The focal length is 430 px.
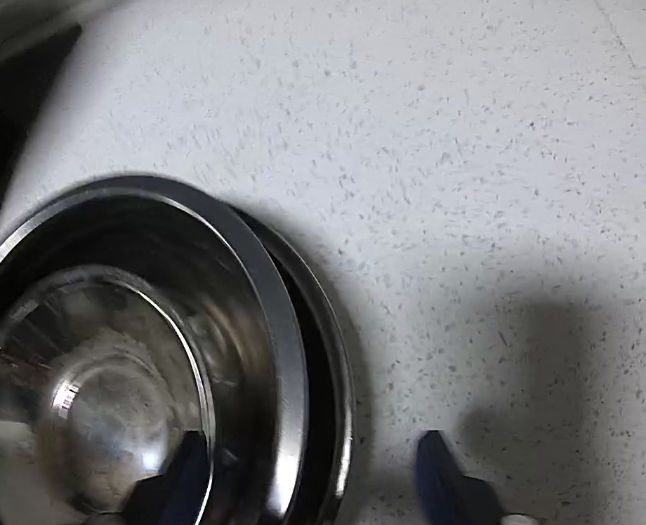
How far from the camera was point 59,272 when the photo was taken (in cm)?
16.3

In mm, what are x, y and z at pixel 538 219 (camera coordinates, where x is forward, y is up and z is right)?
(177, 22, 96)

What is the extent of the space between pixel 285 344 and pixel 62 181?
0.673ft

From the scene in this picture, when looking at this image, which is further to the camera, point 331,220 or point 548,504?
point 331,220

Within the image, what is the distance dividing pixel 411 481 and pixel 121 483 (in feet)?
0.39

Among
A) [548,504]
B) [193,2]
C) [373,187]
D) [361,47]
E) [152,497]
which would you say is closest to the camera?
[152,497]

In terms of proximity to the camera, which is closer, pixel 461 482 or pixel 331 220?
pixel 461 482

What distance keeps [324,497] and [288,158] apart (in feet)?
0.50

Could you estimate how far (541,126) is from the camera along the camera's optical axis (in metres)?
0.20

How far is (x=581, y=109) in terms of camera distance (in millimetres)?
197

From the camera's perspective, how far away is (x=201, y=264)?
0.511ft

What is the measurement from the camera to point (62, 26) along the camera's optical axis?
326 millimetres

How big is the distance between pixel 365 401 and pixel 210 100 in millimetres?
186

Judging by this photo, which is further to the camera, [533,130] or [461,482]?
[533,130]

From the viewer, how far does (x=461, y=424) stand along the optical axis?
15.0 cm

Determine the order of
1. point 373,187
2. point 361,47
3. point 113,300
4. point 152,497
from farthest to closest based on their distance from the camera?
point 361,47 → point 373,187 → point 113,300 → point 152,497

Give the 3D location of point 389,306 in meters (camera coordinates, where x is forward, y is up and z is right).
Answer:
(0.172, -0.017, 0.027)

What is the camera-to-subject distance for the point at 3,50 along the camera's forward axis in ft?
1.12

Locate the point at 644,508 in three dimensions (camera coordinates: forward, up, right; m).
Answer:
(0.121, -0.096, 0.140)

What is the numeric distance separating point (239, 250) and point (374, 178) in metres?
0.09

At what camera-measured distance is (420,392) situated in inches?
6.19

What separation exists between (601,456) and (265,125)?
22.2 cm

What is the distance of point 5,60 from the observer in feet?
1.08
